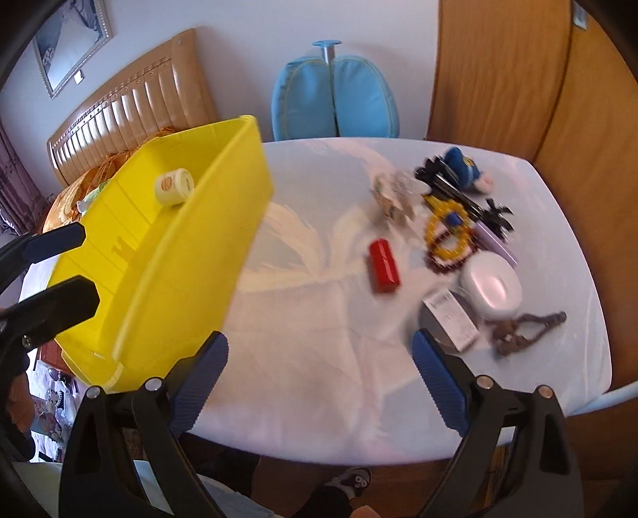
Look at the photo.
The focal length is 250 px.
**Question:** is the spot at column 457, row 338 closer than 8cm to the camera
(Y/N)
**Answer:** N.

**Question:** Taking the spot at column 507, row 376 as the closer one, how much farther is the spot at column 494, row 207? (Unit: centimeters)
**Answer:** 8.5

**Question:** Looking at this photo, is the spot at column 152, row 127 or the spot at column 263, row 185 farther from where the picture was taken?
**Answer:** spot at column 152, row 127

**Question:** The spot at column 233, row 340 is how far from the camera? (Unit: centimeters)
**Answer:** 23.6

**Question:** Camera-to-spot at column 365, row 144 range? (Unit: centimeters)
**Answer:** 39.9

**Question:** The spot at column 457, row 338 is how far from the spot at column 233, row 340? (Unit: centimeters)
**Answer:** 22.1

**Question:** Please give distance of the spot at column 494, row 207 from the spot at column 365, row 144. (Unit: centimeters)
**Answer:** 24.8

